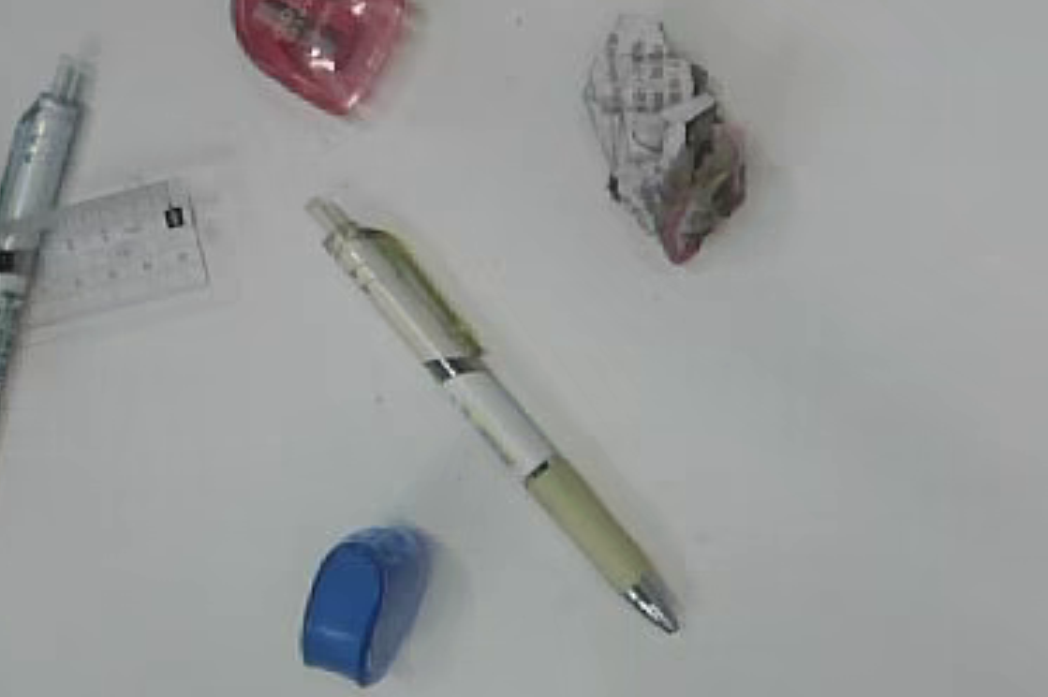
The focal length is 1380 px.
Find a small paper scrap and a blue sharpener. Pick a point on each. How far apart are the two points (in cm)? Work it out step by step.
Small paper scrap: pixel (670, 141), depth: about 35.3 cm
Blue sharpener: pixel (369, 585), depth: about 33.8 cm
Difference across the image: about 13.5 cm
Depth difference = 35.3 - 33.8 = 1.5 cm
Total distance = sqrt(difference across the image^2 + depth difference^2) = sqrt(13.5^2 + 1.5^2) = 13.6 cm
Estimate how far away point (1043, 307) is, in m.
0.346
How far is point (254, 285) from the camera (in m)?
0.377
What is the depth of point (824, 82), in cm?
35.3
